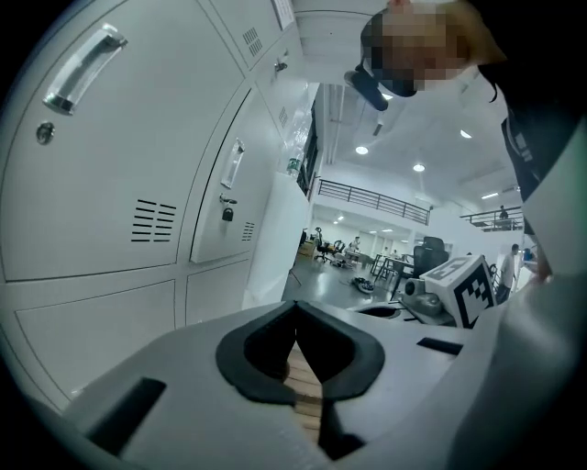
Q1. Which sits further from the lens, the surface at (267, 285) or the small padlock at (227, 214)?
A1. The surface at (267, 285).

